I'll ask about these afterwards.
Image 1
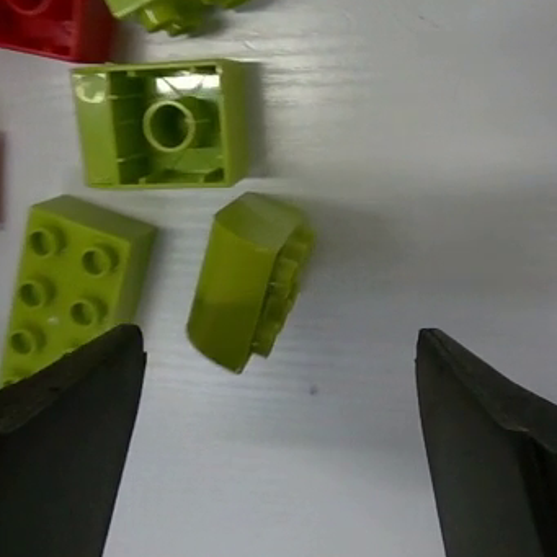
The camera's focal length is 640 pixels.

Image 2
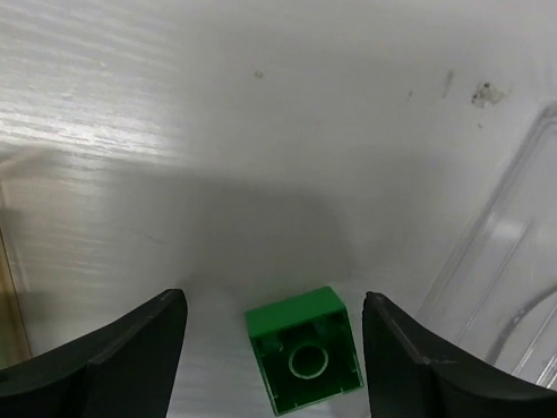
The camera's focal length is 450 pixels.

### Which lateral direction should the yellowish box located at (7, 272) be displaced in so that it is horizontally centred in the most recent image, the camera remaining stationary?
right

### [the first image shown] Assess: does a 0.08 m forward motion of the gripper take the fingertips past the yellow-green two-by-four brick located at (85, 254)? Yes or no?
yes

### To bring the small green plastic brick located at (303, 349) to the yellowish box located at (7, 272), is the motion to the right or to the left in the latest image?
left

